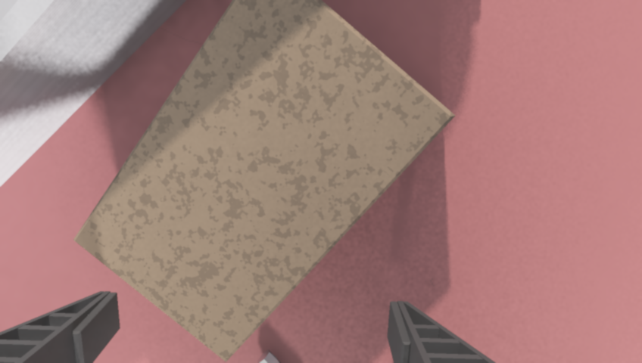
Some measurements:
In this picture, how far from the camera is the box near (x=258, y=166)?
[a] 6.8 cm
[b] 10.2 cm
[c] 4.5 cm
b
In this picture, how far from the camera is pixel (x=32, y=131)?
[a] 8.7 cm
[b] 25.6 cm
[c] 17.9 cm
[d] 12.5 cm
d
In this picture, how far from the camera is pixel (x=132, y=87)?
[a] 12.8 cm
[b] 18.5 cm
a
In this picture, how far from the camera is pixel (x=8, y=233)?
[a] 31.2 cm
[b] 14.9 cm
b
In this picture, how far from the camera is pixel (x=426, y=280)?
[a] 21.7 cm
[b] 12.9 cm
b
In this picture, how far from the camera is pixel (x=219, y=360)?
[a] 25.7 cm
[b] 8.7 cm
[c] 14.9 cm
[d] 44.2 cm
c
